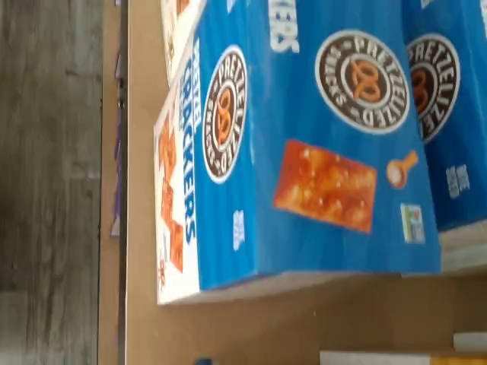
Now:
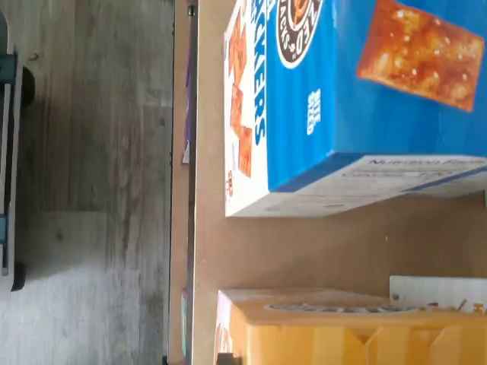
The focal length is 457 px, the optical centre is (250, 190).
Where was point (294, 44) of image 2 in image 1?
[219, 161]
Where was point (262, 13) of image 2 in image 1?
[189, 125]
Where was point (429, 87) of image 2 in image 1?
[334, 214]
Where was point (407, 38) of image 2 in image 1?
[313, 173]
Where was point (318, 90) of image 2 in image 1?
[241, 212]
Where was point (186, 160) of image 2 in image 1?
[116, 233]
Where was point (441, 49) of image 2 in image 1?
[342, 181]
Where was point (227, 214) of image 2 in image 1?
[159, 302]
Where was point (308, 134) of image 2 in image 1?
[234, 248]
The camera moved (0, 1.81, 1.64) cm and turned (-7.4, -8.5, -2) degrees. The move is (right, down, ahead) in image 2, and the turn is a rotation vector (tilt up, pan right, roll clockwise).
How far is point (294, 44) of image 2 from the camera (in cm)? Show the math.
Same point in image 1: (219, 161)
Lens distortion: small
Without the rotation = (219, 161) rotated by (7.4, 8.5, 2) degrees = (289, 101)
Disparity in y = 101 - 44 = 57 px
Pixels from centre = 101 - 190 = -89 px
Depth = (focal length * move down - pixels from centre * move ahead) / disparity = (457 * 1.81 - (-89) * 1.64) / 57 = (827.17 - (-145.96)) / 57 = 973.13 / 57 = 17.1 cm
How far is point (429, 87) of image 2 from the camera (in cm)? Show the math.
Same point in image 1: (334, 214)
Lens distortion: small
Without the rotation = (334, 214) rotated by (7.4, 8.5, 2) degrees = (407, 159)
Disparity in y = 159 - 87 = 72 px
Pixels from centre = 159 - 190 = -31 px
Depth = (focal length * move down - pixels from centre * move ahead) / disparity = (457 * 1.81 - (-31) * 1.64) / 72 = (827.17 - (-50.84)) / 72 = 878.01 / 72 = 12.2 cm
